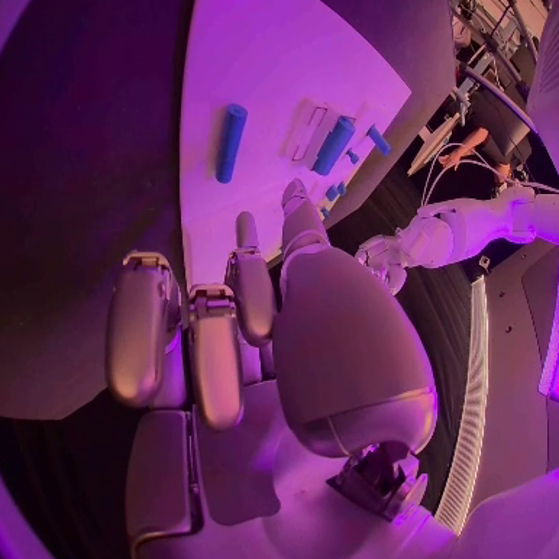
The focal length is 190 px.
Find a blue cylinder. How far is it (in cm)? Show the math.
Position in the image: (235, 119)
Endpoints: (223, 181), (238, 104)
Span in pixels = √((238 − 223)² + (181 − 104)²) = 78 px
Real span ≈ 4.8 cm
Depth = focal length × real span ÷ span in pixels = 190 × 4.8 ÷ 78 = 11.7 cm
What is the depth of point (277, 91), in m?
0.128
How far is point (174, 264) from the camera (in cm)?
19.7
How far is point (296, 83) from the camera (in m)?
0.132
